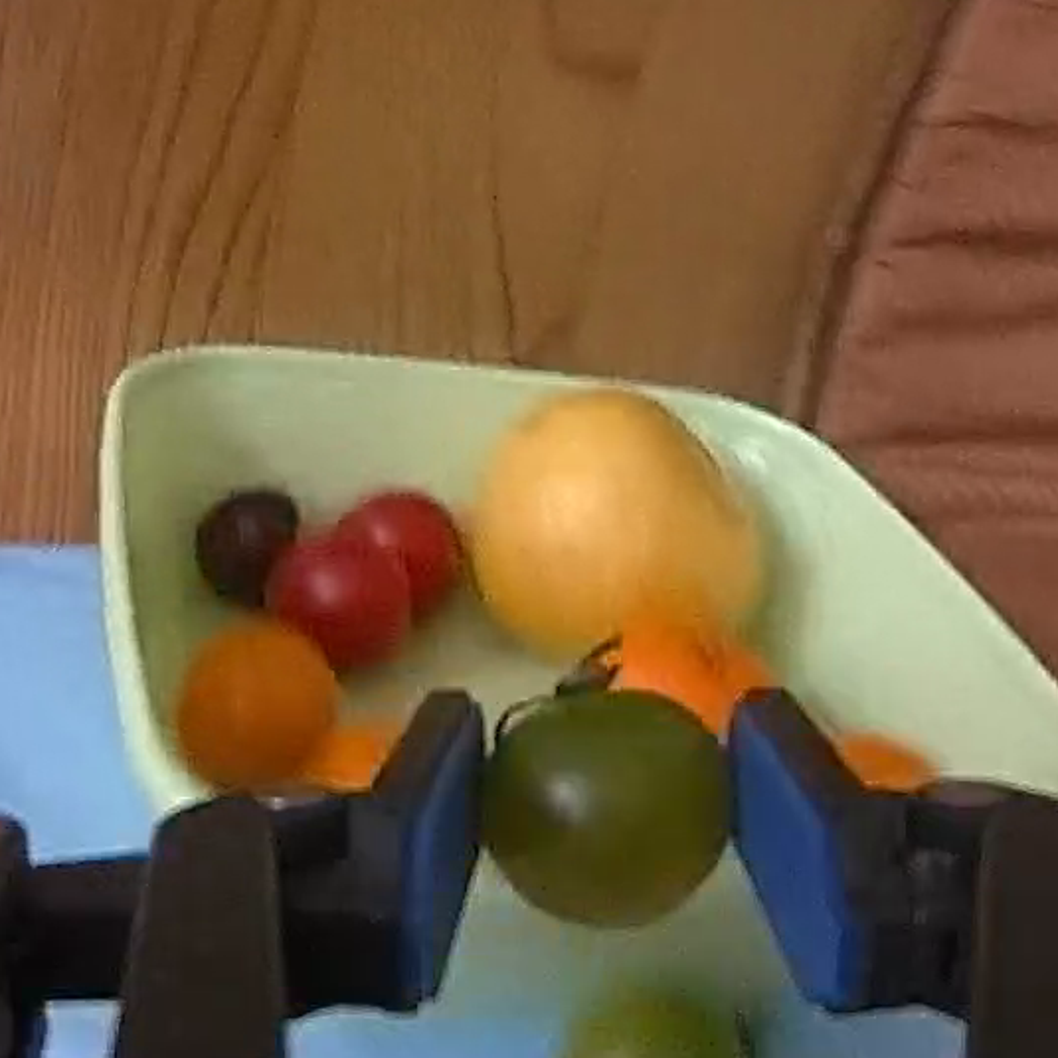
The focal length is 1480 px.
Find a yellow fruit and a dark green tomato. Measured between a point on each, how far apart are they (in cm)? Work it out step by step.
Yellow fruit: pixel (608, 511), depth ≈ 29.8 cm
Dark green tomato: pixel (608, 805), depth ≈ 14.4 cm
Offset across the image ≈ 1.7 cm
Depth offset = 29.8 - 14.4 = 15.4 cm
Straight-line distance = √(offset across the image² + depth offset²) = √(1.7² + 15.4²) = 15.5 cm
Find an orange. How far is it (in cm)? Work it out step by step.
Location: (256, 699)
Edges: (193, 658), (310, 753)
Size in pixels = √((310 - 193)² + (753 - 658)²) = 151 px
Real size ≈ 2.7 cm
Distance from the camera = focal length · real size / size in pixels = 1480 · 2.7 / 151 = 26.5 cm
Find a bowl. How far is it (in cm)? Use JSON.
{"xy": [871, 627], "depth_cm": 32.1}
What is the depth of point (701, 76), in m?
0.379
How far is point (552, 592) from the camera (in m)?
0.300
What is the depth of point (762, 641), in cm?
34.9
